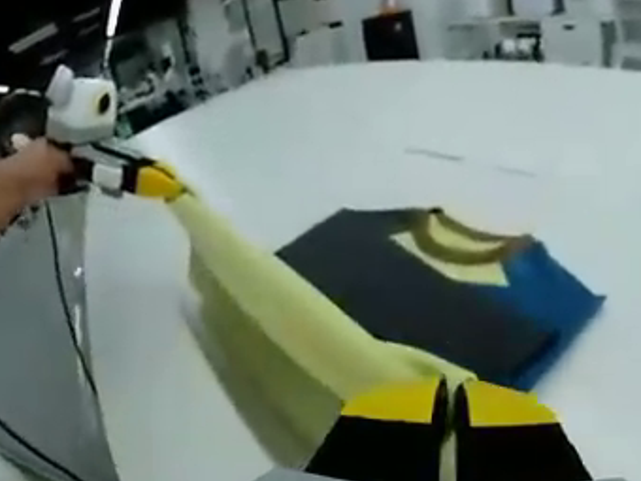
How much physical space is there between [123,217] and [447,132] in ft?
2.199

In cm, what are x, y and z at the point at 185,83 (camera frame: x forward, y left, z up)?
(508.3, 199.2, 204.9)

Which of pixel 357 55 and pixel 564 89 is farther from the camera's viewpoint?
pixel 357 55

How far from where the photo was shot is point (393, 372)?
0.439 feet

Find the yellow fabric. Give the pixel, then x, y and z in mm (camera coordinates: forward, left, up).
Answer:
[283,332], at (188, 19, -44)

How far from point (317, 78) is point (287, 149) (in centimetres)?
82.6

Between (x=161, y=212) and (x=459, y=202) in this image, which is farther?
(x=161, y=212)

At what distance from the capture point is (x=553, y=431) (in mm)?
70

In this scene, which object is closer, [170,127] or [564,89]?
[564,89]

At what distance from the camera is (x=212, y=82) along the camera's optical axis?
16.901 feet

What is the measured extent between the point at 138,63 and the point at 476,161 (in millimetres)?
5660

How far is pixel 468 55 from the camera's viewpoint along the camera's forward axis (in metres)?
2.631

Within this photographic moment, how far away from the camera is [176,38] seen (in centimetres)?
486.5

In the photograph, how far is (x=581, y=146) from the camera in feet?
1.525

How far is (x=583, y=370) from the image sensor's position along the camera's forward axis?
221mm

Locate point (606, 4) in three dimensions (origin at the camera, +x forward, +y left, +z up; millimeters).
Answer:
(1497, -1505, 1306)

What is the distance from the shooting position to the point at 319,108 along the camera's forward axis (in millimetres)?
1026

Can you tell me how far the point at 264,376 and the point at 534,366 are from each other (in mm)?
205
